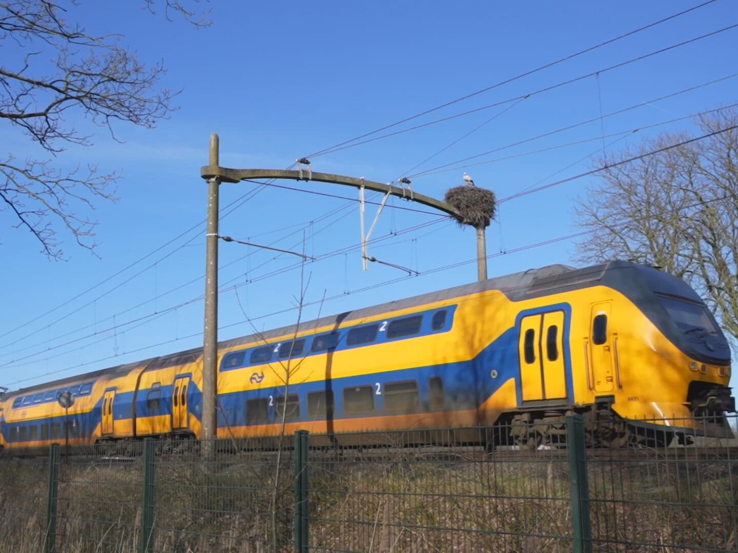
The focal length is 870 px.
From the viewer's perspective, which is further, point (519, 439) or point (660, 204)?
point (660, 204)

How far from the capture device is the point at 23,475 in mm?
11432

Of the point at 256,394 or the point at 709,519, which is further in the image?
the point at 256,394

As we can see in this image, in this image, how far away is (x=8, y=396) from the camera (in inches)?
1415

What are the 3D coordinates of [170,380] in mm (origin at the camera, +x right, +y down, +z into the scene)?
(-5458, 2867, 23702)

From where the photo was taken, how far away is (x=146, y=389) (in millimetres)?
24996

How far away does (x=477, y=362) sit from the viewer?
606 inches

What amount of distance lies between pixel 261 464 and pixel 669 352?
8.29 metres

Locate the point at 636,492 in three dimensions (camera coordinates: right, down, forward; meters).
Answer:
(1.76, 1.43, 5.85)

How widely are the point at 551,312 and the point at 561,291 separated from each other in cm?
40

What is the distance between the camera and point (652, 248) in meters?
30.3

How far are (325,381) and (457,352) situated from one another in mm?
3761

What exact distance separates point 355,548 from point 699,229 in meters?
25.9

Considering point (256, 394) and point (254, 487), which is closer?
point (254, 487)

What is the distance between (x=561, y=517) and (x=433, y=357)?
32.9 feet

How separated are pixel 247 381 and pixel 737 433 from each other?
1546 cm

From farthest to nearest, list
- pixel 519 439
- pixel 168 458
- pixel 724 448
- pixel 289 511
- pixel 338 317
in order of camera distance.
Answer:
pixel 338 317 → pixel 519 439 → pixel 168 458 → pixel 289 511 → pixel 724 448

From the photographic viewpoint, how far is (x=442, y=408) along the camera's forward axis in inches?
624

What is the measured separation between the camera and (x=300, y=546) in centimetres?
672

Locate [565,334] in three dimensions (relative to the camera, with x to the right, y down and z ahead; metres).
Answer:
(3.15, 0.93, 14.21)

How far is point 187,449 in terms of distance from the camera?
8907 mm

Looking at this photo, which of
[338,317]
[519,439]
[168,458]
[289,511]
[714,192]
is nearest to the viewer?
[289,511]

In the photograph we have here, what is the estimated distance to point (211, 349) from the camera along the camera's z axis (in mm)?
15678
